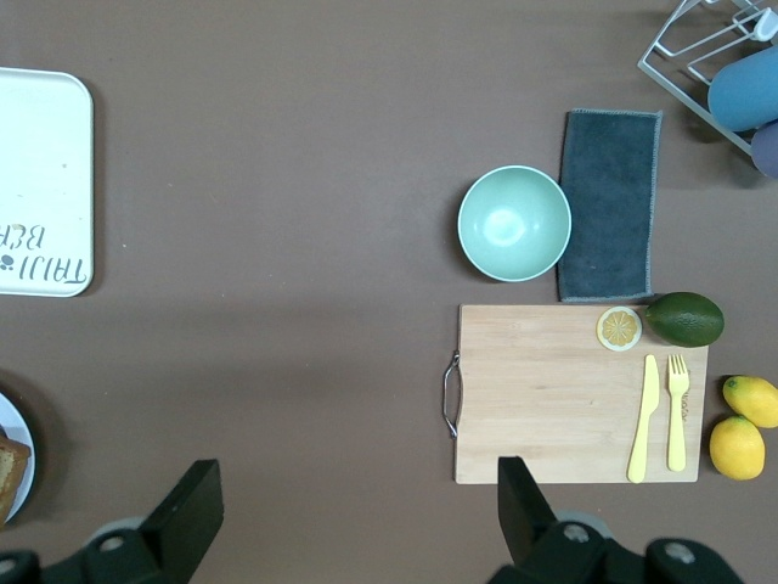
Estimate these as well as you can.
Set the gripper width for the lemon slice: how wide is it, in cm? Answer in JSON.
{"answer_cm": 5.7}

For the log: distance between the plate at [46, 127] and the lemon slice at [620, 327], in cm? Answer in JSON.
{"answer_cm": 75.0}

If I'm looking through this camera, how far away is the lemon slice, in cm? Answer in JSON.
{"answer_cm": 59.8}

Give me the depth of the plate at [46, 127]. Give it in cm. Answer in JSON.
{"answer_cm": 56.2}

